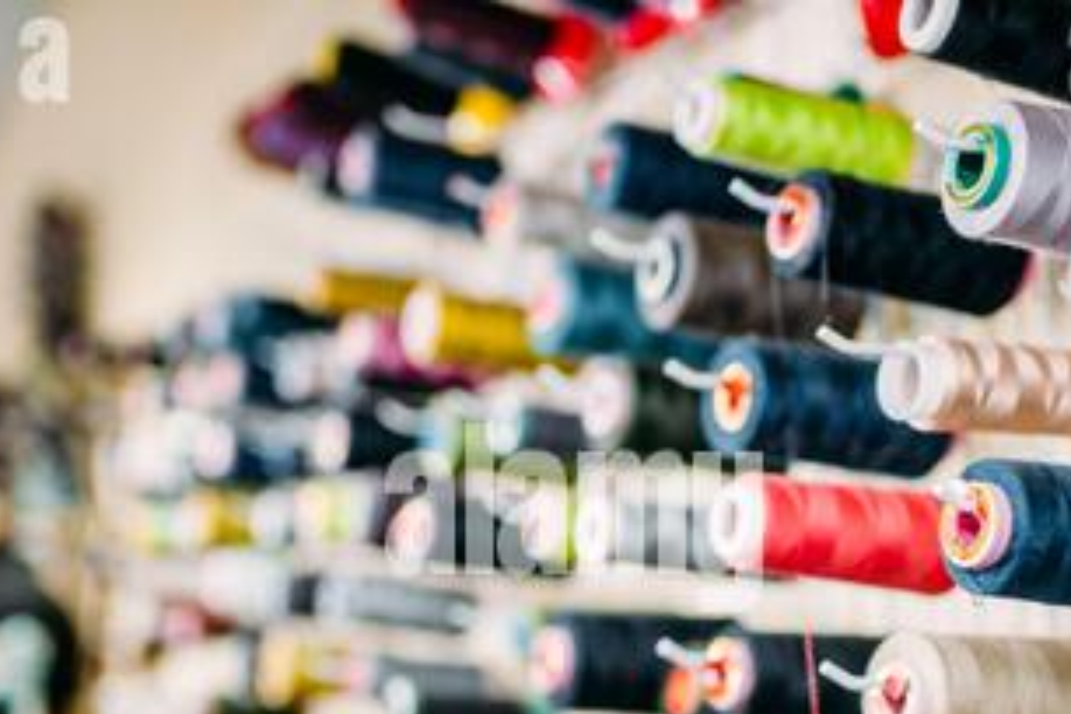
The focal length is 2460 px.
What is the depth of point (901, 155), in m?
1.006
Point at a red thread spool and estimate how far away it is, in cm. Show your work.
Pixel: (831, 533)
Edges: (712, 516), (939, 551)
Size in the image = √((939 - 712)² + (551 - 516)²) = 230 px
Real size ≈ 8.7 cm
Depth = focal length · real size / size in the image = 2460 · 8.7 / 230 = 93.1 cm
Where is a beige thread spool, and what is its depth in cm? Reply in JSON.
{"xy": [1009, 705], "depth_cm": 87.5}
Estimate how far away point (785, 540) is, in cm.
93.0
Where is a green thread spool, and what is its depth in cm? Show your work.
Pixel: (796, 131)
Edges: (677, 110), (915, 152)
Size in the image = √((915 - 677)² + (152 - 110)²) = 242 px
Real size ≈ 9.7 cm
Depth = focal length · real size / size in the image = 2460 · 9.7 / 242 = 98.6 cm
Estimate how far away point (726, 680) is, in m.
0.991
